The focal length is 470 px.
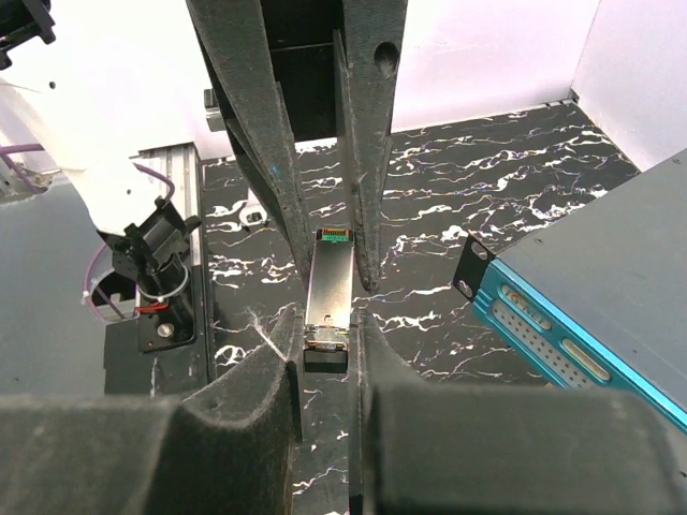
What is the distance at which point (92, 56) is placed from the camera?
688 millimetres

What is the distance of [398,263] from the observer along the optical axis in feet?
2.129

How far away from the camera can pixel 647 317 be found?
0.216 meters

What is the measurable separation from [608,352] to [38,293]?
0.699 m

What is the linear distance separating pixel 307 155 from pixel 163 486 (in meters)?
0.798

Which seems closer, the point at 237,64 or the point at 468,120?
the point at 237,64

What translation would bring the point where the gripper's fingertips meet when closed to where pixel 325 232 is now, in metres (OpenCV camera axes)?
(-0.002, -0.028, 0.014)

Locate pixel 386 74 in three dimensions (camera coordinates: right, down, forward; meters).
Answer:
(0.014, -0.058, 0.148)

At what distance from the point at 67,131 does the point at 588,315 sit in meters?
0.446

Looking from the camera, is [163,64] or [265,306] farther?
[163,64]

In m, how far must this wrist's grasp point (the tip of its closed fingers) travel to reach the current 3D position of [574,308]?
0.133

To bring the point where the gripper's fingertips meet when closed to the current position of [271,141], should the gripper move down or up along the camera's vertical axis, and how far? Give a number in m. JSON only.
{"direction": "up", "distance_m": 0.056}

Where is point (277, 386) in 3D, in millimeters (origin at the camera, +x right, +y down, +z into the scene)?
(-12, 23, 82)

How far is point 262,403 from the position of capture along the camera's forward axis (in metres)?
0.071

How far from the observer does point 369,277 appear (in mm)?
166

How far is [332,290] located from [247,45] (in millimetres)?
77

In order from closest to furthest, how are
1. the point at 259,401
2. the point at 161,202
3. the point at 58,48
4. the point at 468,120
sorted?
1. the point at 259,401
2. the point at 58,48
3. the point at 161,202
4. the point at 468,120

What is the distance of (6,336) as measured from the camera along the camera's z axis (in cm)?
60.6

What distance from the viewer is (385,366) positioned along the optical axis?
0.092 m

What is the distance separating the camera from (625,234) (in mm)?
258

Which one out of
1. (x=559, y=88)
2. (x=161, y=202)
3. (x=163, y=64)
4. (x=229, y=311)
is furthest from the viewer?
(x=559, y=88)

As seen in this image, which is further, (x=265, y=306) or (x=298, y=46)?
(x=265, y=306)

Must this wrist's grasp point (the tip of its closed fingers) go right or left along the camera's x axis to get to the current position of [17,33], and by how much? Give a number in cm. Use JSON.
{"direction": "left", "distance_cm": 25.3}

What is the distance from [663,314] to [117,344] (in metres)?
0.578

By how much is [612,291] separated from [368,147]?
155mm

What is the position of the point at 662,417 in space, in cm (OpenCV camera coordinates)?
(13.3, 6.7, 18.7)

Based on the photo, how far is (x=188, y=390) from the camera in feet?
1.792
